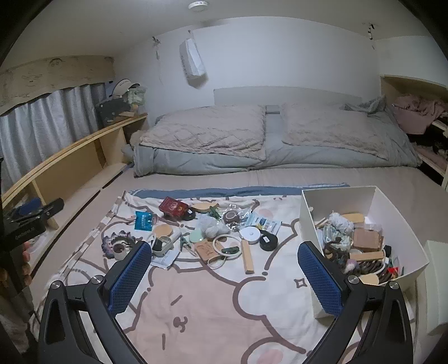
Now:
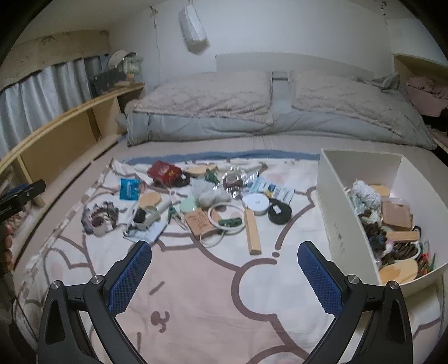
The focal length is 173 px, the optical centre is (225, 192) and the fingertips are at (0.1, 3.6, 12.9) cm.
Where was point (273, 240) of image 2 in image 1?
[263, 263]
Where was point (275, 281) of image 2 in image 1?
[265, 292]
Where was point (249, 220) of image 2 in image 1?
[244, 248]
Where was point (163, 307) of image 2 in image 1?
[182, 313]
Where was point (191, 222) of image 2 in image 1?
[200, 250]
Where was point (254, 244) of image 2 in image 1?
[249, 266]
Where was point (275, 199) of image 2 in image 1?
[265, 231]
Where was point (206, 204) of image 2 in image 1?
[211, 236]
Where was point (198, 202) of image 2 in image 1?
[204, 234]
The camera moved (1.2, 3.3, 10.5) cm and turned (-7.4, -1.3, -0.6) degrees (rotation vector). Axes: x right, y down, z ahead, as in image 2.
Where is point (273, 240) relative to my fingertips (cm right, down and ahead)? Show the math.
Match in image 1: (263, 263)
Lens distortion: small
Without the rotation = (263, 263) rotated by (7.4, 1.3, 0.6) degrees = (265, 239)
Parallax in x = 265 - 273 = -8 px, too small to triangulate
Depth by eye ≈ 29.8 cm
Right of the camera ≈ 8.7 cm
Down from the camera ≈ 8.8 cm
From the fingertips = (right, down, depth) - fingertips = (8.7, 8.8, 29.8) - (0.1, 3.6, 12.9) = (8.6, 5.2, 16.9) cm
Would the fingertips close on that exact spot? no
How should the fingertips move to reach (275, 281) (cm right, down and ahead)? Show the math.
Match in image 1: (265, 292)
Lens distortion: too large to triangulate
Depth by eye ≈ 23.3 cm
Right of the camera ≈ 7.6 cm
Down from the camera ≈ 13.7 cm
From the fingertips = (right, down, depth) - fingertips = (7.6, 13.7, 23.3) - (0.1, 3.6, 12.9) = (7.5, 10.1, 10.4) cm
Would the fingertips close on that exact spot? no
